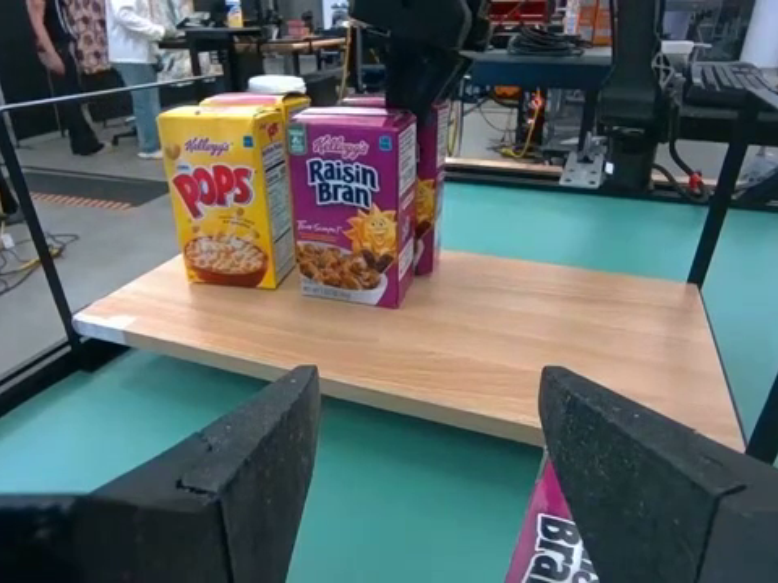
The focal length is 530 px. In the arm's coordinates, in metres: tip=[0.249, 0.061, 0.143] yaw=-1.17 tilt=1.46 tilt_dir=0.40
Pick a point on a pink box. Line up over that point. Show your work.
Pink box: pixel (559, 543)
Where the gripper would land: below the image
Error right in the image ~ 0.026 m
Error up in the image ~ -0.016 m, after correcting for the viewing angle (in raw pixels, the point is above the landing spot)
Image right, in the arm's axes = (cos(yaw), sin(yaw)) = (cos(-1.17), sin(-1.17)) = (0.390, -0.921)
Image up, in the arm's axes = (-sin(yaw), cos(yaw)) = (0.921, 0.390)
Move = error right * image right + error up * image up = 0.026 * (0.390, -0.921) + (-0.016) * (0.921, 0.390) = (-0.005, -0.030) m
New position = tip + move = (0.249, 0.061) + (-0.005, -0.030) = (0.244, 0.031) m
Length of the move = sqrt((-0.005)**2 + (-0.030)**2) = 0.030 m
Lined up before the move (within 0.02 m)? 0.030 >= 0.02, so no
